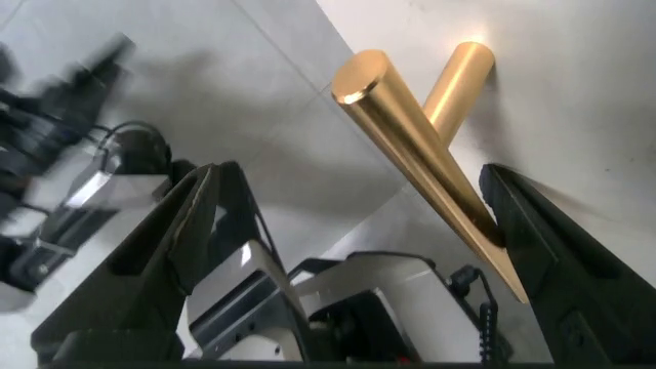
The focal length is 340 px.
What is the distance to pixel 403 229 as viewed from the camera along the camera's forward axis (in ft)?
2.94

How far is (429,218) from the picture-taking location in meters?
0.86
